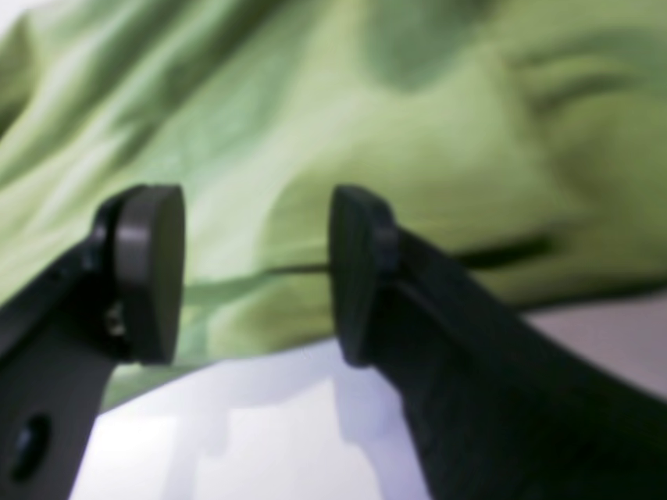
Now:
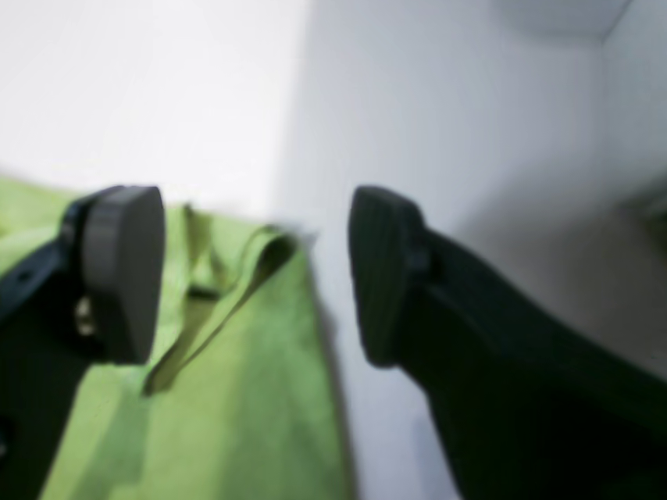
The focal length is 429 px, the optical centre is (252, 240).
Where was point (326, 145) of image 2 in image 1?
out of view
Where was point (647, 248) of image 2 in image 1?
out of view
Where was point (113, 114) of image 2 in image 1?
out of view
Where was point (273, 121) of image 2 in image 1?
out of view
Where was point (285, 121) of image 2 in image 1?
out of view
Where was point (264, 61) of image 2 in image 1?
out of view
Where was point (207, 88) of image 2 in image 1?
out of view
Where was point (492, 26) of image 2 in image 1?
out of view
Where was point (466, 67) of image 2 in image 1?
out of view
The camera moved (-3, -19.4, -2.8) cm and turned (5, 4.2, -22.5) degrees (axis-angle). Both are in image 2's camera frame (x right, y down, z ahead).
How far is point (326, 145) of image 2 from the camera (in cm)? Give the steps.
Match in image 1: out of view, so can't triangulate
Depth by eye ≈ 26.9 cm
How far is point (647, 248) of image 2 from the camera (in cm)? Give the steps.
Match in image 1: out of view, so can't triangulate
Depth by eye ≈ 22.3 cm
